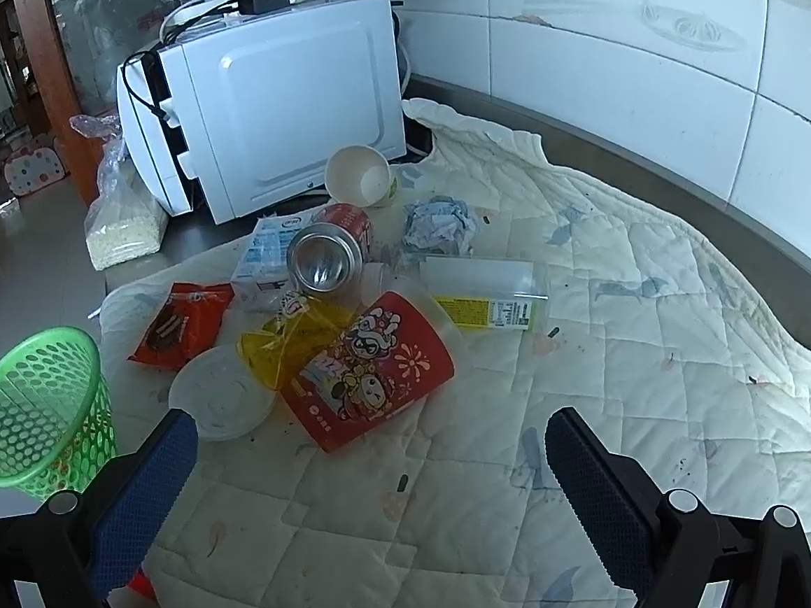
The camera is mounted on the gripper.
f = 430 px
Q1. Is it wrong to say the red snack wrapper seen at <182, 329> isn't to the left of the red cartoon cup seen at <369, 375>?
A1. yes

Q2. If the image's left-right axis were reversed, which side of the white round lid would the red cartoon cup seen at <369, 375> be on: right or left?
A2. left

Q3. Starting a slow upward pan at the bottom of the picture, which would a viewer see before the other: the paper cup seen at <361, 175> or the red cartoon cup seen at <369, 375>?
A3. the red cartoon cup

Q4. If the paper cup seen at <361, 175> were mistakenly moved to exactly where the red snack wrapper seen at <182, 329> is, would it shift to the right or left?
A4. left

